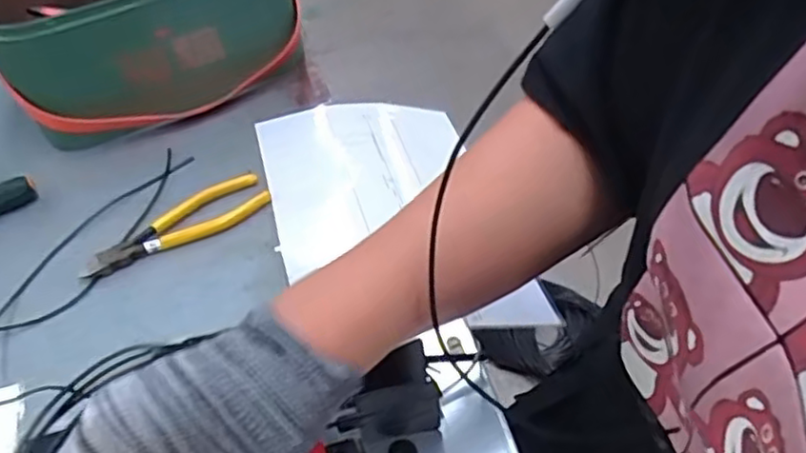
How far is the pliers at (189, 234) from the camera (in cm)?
56.5
